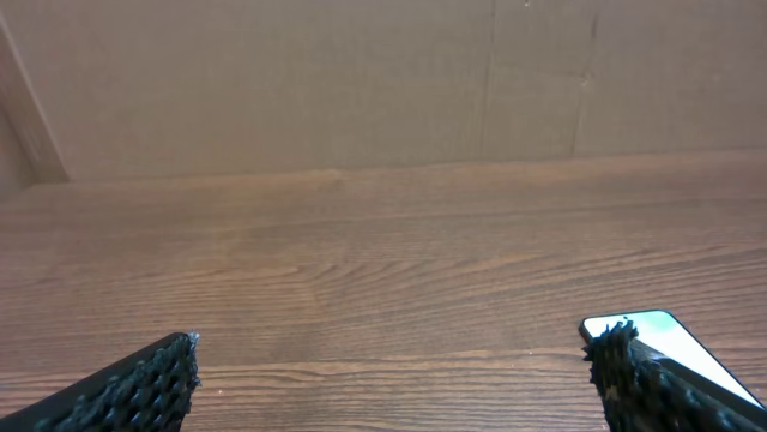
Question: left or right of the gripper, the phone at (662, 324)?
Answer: Right.

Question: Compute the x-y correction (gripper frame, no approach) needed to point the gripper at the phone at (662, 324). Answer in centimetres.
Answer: Right 21.7 cm, then down 13.5 cm.

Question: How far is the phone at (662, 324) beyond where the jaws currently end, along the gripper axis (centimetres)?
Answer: About 16.4 cm.

